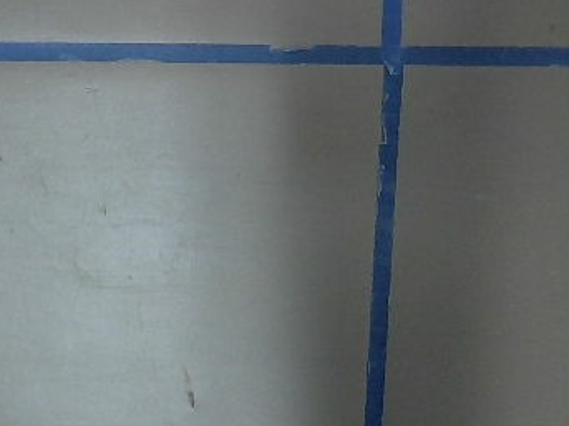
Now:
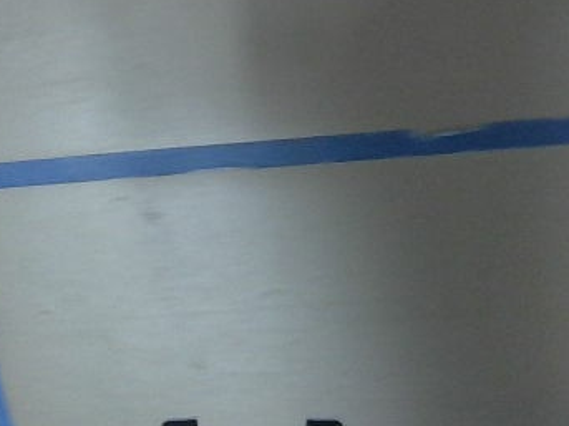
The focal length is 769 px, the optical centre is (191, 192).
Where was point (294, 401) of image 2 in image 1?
[167, 245]
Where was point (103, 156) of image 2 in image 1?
[62, 43]
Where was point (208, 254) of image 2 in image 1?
[124, 123]
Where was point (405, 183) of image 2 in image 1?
[260, 83]
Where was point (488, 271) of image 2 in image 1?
[311, 153]
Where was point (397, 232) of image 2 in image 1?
[252, 119]
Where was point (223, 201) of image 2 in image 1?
[139, 84]
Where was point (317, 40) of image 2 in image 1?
out of view
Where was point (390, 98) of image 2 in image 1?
[254, 24]
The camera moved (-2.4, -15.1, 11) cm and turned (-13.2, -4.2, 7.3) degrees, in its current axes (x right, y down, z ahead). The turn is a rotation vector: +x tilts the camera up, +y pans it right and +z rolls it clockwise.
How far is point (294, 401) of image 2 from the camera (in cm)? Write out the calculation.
In image 1: (167, 245)
Lens distortion: small
Corrected for the turn = (167, 245) rotated by (13.2, 4.2, -7.3) degrees = (219, 66)
Disparity in y = 66 − 401 = -335 px
Pixels from centre = 66 − 192 = -126 px
Depth = (focal length × move down − pixels from centre × move ahead) ÷ disparity = (769 × (-15.1) − (-126) × 11) ÷ (-335) = (-11611.9 − (-1386)) ÷ (-335) = -10225.9 ÷ (-335) = 30.5 cm
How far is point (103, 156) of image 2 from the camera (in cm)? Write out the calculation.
In image 1: (62, 43)
Lens distortion: small
Corrected for the turn = (62, 43) rotated by (13.2, 4.2, -7.3) degrees = (82, -134)
Disparity in y = -134 − 156 = -290 px
Pixels from centre = -134 − 192 = -326 px
Depth = (focal length × move down − pixels from centre × move ahead) ÷ disparity = (769 × (-15.1) − (-326) × 11) ÷ (-290) = (-11611.9 − (-3586)) ÷ (-290) = -8025.9 ÷ (-290) = 27.7 cm
